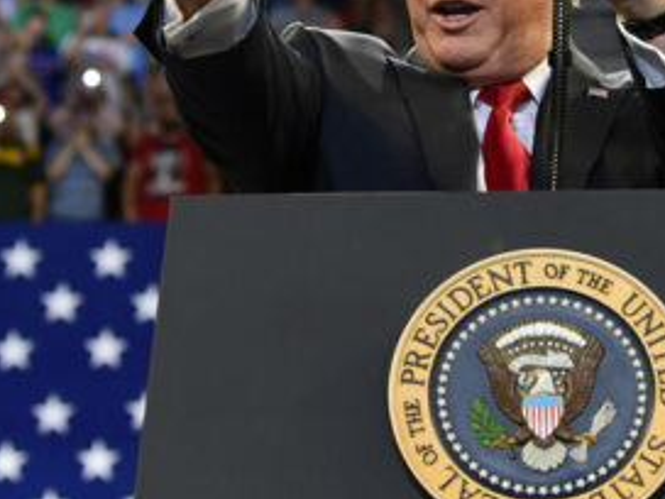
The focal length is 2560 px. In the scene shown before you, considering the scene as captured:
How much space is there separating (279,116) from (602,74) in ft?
0.90

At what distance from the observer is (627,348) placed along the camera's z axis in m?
1.45

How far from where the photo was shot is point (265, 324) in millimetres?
1485

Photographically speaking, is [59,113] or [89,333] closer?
[89,333]

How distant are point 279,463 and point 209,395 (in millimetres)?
58

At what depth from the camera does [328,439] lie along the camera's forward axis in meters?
1.46

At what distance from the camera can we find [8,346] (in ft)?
25.4

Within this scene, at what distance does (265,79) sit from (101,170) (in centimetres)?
906

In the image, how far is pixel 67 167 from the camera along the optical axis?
35.9 ft

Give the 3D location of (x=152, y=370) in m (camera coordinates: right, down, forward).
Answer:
(-0.10, 0.07, 1.47)

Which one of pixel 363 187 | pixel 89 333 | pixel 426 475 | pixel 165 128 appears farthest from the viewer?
pixel 165 128

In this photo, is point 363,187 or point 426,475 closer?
point 426,475

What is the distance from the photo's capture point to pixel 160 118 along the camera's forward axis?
11082mm

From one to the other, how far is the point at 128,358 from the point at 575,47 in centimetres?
572

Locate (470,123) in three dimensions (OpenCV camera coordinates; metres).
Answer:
(0.11, -0.10, 1.99)

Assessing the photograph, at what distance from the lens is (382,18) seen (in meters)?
10.9

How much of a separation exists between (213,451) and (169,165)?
369 inches

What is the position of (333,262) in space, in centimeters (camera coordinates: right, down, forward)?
(0, 1, 149)

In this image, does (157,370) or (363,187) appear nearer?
(157,370)

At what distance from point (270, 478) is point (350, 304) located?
4.4 inches

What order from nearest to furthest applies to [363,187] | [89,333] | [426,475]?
[426,475] → [363,187] → [89,333]

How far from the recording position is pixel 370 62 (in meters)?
2.05

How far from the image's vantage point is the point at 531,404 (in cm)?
143
